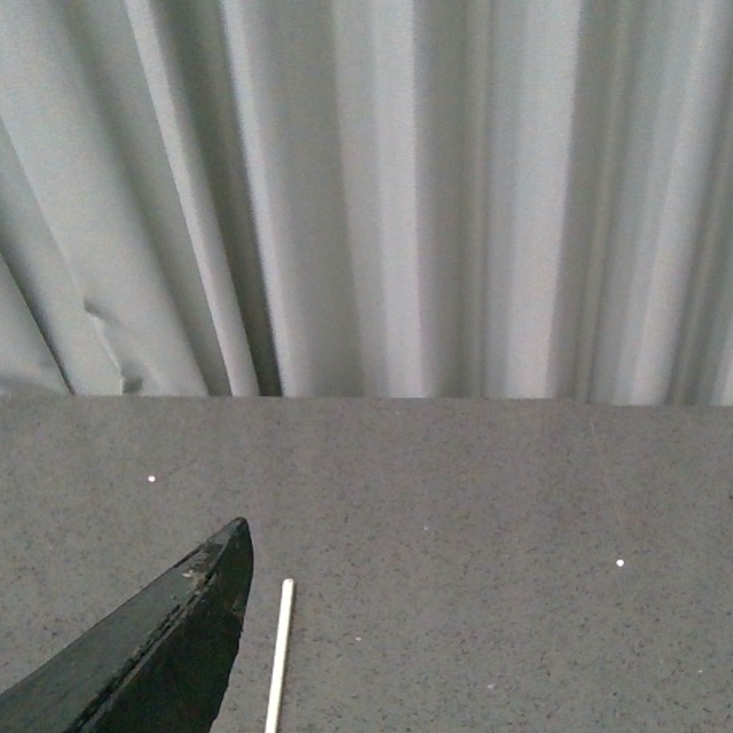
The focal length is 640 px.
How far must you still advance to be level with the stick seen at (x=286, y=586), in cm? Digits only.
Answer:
25.5
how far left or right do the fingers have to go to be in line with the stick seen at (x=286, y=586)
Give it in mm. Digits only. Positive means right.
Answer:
-128
